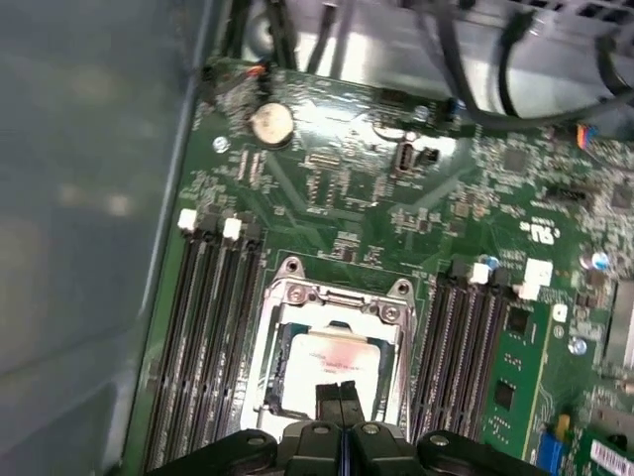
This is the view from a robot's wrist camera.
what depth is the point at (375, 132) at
19.6 cm.
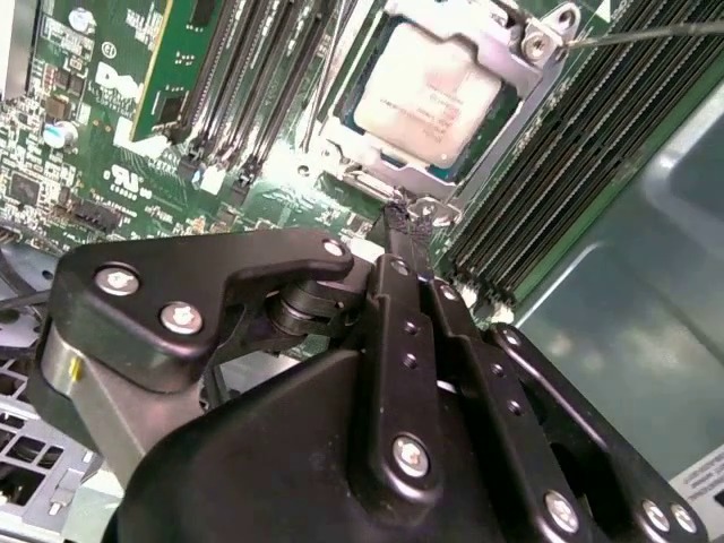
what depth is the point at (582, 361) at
16.9 cm.
